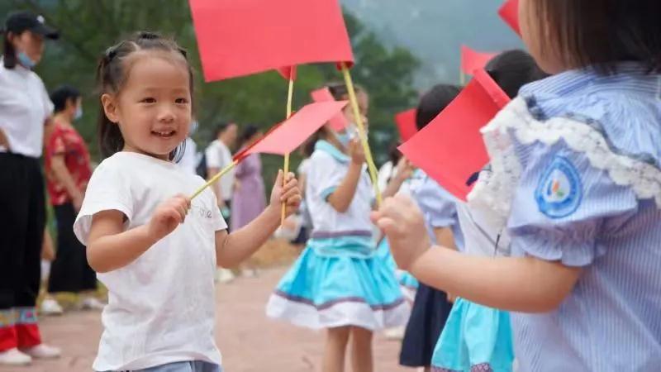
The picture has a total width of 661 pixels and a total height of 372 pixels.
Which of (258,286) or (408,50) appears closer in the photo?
(258,286)

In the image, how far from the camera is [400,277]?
5.49m

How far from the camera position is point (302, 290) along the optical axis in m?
4.70

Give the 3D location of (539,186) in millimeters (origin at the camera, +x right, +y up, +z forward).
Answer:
(317, -1, 1520)

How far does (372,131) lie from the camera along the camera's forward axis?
3347 cm

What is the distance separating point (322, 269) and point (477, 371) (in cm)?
169

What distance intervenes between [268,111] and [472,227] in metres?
22.4

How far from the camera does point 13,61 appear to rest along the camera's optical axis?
536cm

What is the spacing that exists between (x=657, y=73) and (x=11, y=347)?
14.2 feet

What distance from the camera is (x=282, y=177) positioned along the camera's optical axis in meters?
2.53

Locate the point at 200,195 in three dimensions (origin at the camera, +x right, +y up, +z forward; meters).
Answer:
(-0.34, -0.02, 2.57)

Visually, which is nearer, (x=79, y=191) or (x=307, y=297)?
(x=307, y=297)

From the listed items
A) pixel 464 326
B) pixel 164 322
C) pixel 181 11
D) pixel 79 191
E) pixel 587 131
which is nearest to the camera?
pixel 587 131

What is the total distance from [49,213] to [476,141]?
37.0ft

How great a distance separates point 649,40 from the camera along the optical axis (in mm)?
1603

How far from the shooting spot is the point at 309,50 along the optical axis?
221 cm

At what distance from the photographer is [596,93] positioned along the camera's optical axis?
161 cm

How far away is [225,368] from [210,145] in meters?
5.07

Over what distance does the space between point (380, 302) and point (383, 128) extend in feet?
97.4

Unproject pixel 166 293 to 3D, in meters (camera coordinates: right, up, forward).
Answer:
(-0.39, -0.26, 2.40)

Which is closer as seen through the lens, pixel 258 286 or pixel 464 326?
pixel 464 326

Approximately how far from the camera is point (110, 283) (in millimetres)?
2426

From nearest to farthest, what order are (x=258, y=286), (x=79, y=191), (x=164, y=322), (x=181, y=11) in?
(x=164, y=322) < (x=79, y=191) < (x=258, y=286) < (x=181, y=11)
